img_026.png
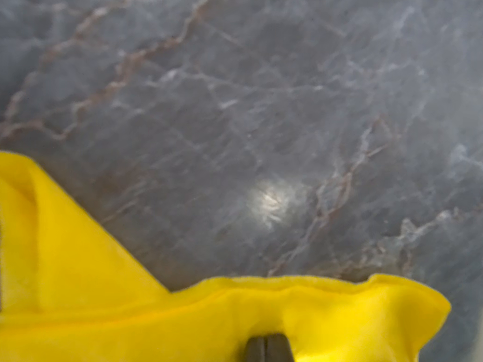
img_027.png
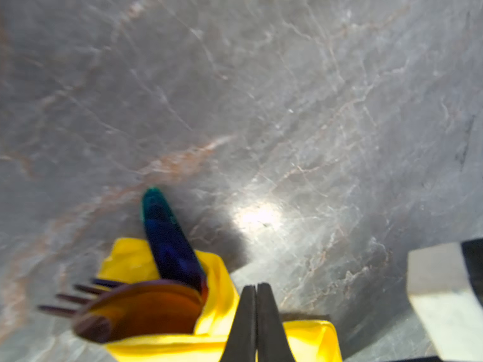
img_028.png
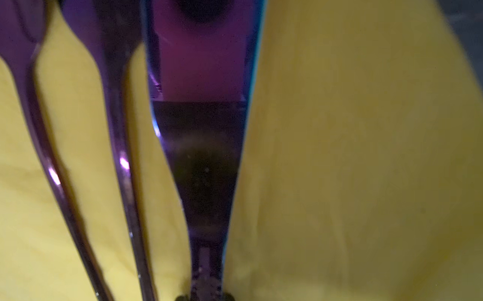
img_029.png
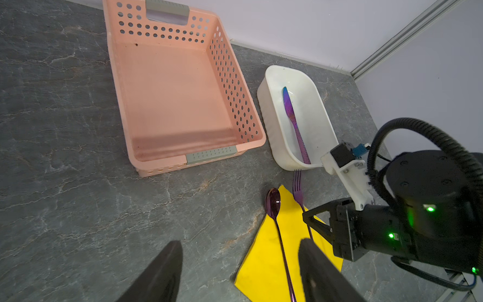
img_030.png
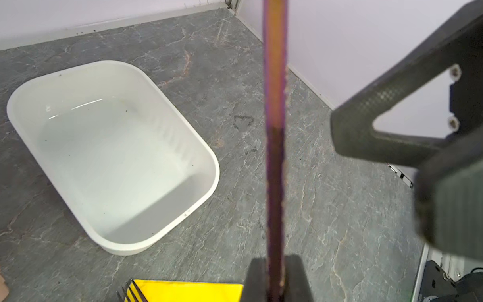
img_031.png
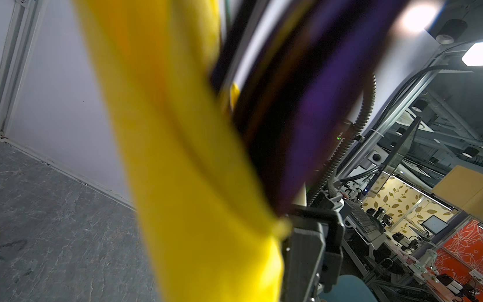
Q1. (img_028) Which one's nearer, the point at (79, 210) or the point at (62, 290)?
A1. I'd say the point at (79, 210).

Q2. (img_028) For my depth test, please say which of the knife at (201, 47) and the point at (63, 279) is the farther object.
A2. The more distant is the point at (63, 279).

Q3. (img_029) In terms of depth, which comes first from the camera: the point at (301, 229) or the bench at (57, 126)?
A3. Closer: the bench at (57, 126)

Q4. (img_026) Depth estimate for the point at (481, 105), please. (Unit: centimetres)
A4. The depth is 8.5 cm.

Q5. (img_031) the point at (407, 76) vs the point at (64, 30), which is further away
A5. The point at (407, 76) is further away.

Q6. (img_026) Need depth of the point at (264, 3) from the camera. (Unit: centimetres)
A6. It's about 6.5 cm away.

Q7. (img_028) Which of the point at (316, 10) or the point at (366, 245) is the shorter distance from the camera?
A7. the point at (316, 10)

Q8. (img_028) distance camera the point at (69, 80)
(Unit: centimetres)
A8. Maybe 5.8 cm.

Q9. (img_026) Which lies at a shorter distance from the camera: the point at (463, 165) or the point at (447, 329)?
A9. the point at (463, 165)

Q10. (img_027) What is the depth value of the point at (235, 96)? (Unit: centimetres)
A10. Roughly 8.6 cm.

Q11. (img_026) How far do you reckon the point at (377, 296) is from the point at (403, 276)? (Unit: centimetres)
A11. About 1.3 cm, straight-line.

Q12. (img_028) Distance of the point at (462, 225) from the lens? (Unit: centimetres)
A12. Somewhere near 6.5 cm.

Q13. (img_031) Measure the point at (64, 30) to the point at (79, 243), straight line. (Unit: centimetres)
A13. I'd say 52.9 cm.

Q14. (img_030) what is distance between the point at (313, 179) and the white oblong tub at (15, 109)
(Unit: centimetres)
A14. My estimate is 44.4 cm.

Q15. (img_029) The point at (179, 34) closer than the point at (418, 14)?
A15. yes

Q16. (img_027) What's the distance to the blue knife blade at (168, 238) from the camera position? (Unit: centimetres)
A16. It's roughly 8.9 cm from the lens.

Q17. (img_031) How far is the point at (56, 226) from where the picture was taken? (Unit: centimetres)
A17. About 44.9 cm from the camera.

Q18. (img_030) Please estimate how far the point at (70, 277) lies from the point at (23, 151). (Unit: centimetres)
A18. ~16.3 cm

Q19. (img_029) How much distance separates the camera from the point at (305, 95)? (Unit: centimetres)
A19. The depth is 50.6 cm.

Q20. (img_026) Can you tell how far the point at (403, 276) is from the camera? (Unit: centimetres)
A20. 10.1 cm from the camera.

